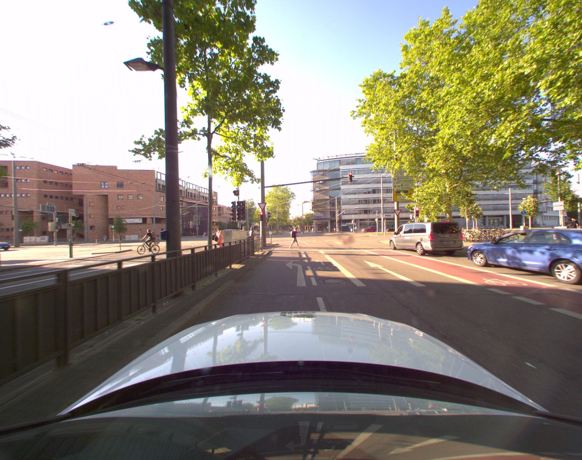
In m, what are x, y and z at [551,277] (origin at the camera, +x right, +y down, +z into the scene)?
(7.51, 1.42, 6.37)

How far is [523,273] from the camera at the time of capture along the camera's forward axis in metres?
7.08

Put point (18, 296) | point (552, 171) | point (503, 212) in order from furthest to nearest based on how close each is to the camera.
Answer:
point (503, 212) > point (552, 171) > point (18, 296)

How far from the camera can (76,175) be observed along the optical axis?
2387 inches

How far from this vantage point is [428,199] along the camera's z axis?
20986 millimetres

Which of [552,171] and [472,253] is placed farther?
[552,171]

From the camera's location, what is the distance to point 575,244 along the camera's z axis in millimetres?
5712

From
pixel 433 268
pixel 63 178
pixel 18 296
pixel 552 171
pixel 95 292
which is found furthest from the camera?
pixel 63 178

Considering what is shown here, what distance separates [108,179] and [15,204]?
70.6 ft

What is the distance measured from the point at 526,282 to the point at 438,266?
2651mm

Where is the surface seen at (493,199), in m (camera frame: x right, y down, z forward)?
(64.23, -9.32, 70.49)

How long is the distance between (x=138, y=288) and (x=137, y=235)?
73.6 meters

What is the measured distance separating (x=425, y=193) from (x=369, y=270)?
586 inches

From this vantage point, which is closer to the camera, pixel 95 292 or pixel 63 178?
pixel 95 292

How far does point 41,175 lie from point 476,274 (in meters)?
90.8

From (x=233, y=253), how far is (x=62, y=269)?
609 cm

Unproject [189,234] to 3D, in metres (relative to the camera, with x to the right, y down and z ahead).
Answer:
(-37.54, 1.99, 77.39)

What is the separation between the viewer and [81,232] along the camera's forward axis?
55912 mm

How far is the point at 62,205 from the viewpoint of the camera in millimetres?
62601

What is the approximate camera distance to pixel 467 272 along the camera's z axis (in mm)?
7247

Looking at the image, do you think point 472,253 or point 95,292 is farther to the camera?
point 472,253

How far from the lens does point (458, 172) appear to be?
1960cm

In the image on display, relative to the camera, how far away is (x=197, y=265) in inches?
210
